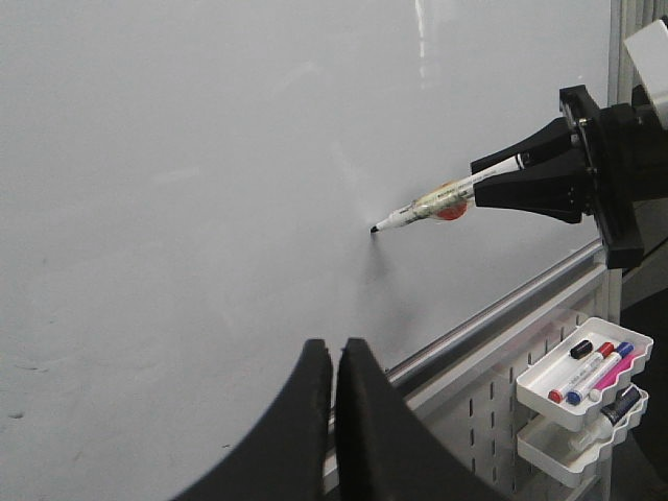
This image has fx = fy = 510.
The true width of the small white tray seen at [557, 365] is 9.5 cm.
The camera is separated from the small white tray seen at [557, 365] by 67.5 cm.
